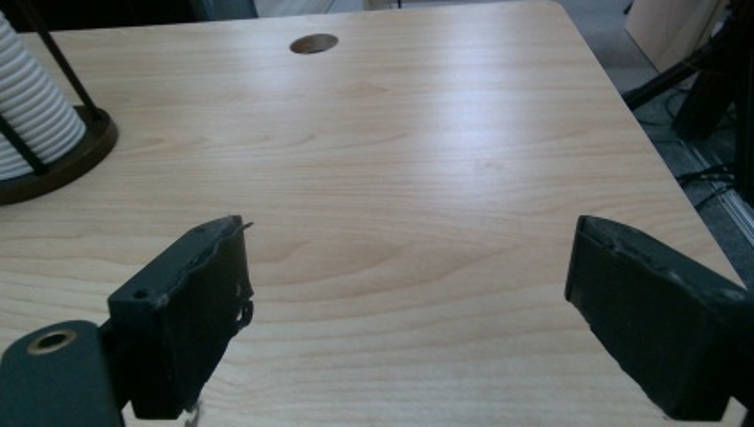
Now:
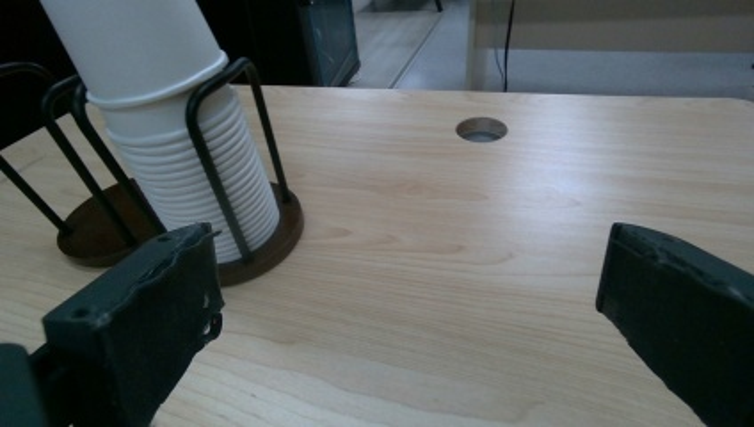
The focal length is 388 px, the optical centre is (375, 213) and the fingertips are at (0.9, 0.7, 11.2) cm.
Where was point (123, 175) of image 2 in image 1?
out of view
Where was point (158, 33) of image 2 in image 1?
out of view
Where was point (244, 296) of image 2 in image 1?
[40, 206]
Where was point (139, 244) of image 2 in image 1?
out of view
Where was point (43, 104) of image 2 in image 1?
out of view
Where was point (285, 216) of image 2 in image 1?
[92, 131]
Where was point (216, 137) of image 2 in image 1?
out of view
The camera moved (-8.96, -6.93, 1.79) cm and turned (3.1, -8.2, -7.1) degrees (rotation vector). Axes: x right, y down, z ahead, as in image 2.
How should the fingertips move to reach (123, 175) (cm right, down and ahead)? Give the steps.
Match in image 1: out of view, so can't triangulate
Depth ≈ 23.4 cm
Right of the camera ≈ -15.4 cm
Down from the camera ≈ -2.3 cm
From the fingertips = (right, down, depth) - fingertips = (-15.4, -2.3, 23.4) - (0.9, 0.7, 11.2) = (-16.3, -3.0, 12.2) cm
Would the fingertips close on that exact spot? no
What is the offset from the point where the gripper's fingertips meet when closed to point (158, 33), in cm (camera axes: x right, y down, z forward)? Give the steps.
Match in image 1: out of view, so can't triangulate
Depth ≈ 18.0 cm
Right of the camera = (x - centre x) * depth / focal length = (158 - 375) * 18.0 / 388 = -10.1 cm
Down from the camera = (y - centre y) * depth / focal length = (33 - 213) * 18.0 / 388 = -8.4 cm
From the fingertips = (right, down, depth) - fingertips = (-10.1, -8.4, 18.0) - (0.9, 0.7, 11.2) = (-11.0, -9.1, 6.8) cm
Would the fingertips close on that exact spot? no
